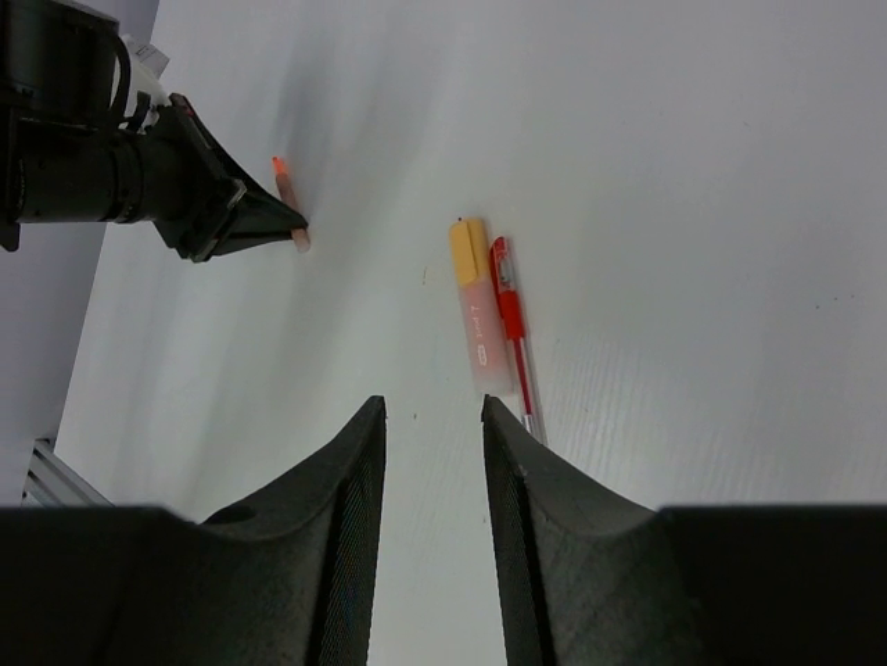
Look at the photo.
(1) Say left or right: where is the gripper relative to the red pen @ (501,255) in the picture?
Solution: left
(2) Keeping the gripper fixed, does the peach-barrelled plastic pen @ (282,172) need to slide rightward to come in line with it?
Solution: yes
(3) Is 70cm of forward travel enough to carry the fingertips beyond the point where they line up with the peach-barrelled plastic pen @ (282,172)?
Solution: yes
